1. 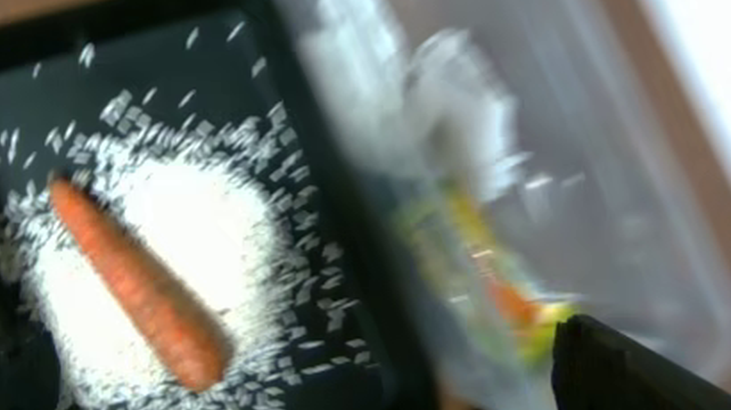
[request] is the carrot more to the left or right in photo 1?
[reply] left
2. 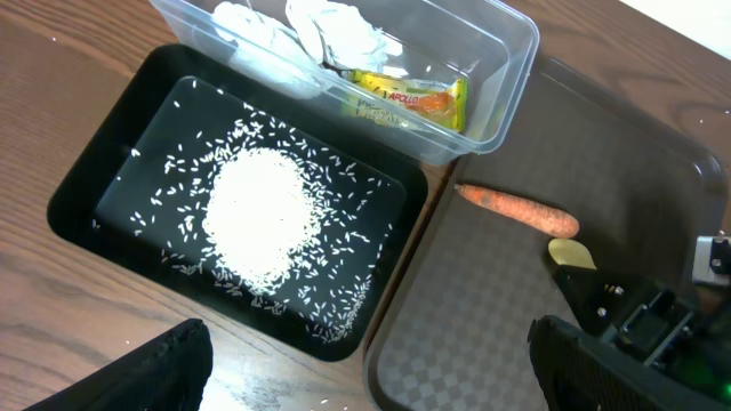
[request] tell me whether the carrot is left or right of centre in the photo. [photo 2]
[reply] right
